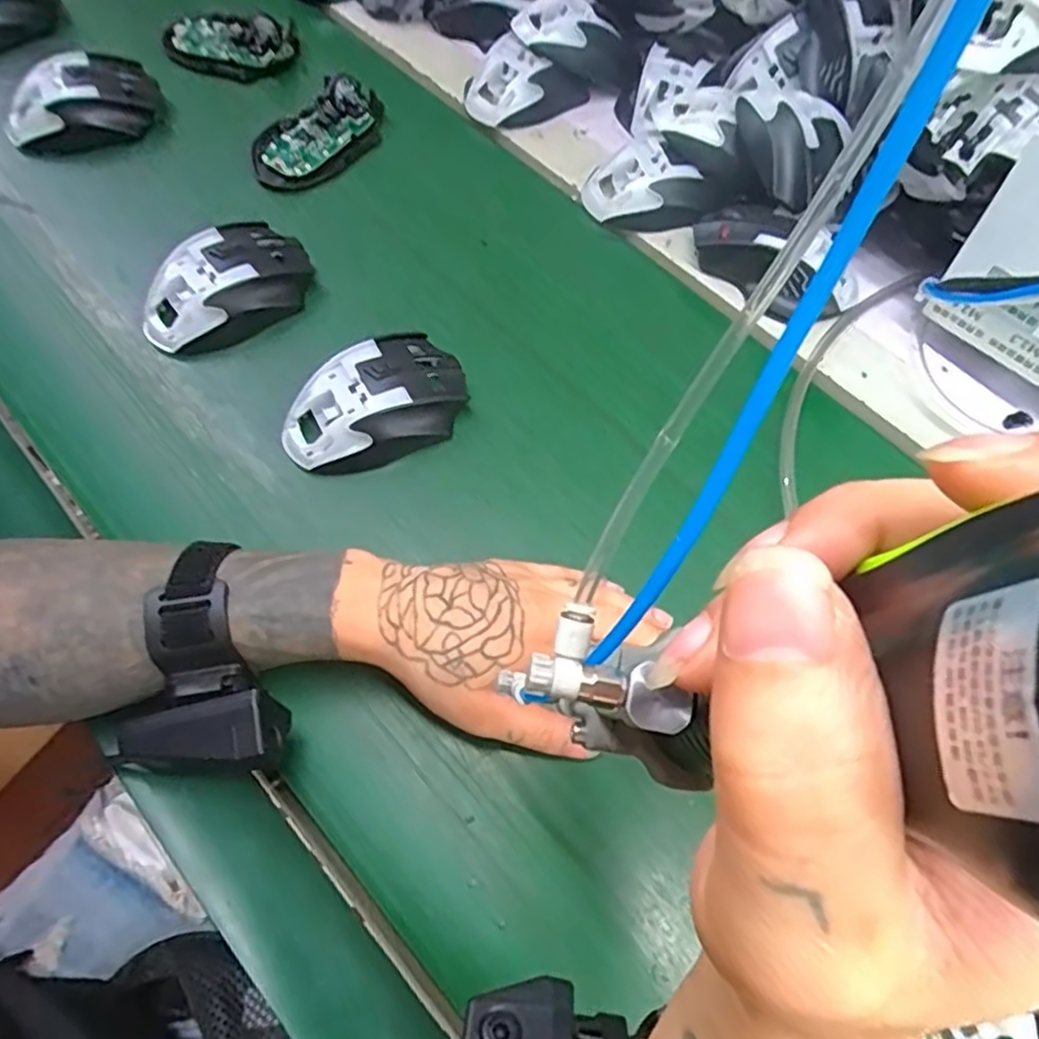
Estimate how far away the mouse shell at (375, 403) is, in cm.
43.2
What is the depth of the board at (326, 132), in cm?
55.9
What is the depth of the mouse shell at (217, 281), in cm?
47.1
